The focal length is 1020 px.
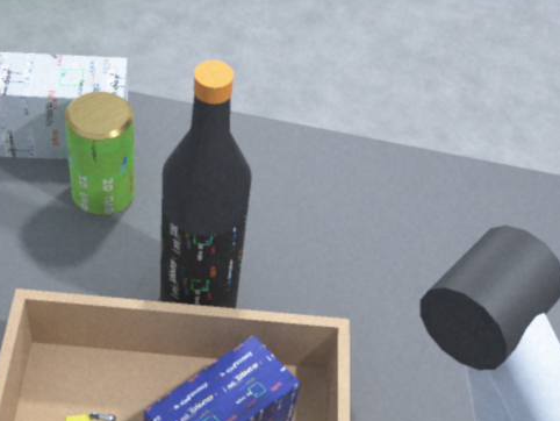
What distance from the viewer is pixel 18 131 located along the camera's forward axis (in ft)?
3.524

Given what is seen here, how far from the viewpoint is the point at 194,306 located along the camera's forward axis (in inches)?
36.01

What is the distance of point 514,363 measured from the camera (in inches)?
24.39

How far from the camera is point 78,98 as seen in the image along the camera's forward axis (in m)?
1.001

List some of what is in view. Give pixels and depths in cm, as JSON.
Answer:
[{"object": "box", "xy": [220, 416], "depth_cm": 84.2}, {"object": "bottle", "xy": [205, 200], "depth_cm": 84.1}]

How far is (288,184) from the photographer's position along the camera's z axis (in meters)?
1.120

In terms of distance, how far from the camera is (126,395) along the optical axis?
36.64 inches

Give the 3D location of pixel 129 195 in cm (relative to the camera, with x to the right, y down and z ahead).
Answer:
(-15.7, -1.5, 106.4)

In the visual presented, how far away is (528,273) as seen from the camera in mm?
618

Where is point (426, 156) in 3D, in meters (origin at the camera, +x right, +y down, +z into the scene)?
(0.167, -0.061, 1.168)

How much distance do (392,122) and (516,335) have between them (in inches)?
61.89

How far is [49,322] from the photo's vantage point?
0.929 metres

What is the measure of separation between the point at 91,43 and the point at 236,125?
1.140 m

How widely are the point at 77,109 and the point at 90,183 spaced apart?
0.078m
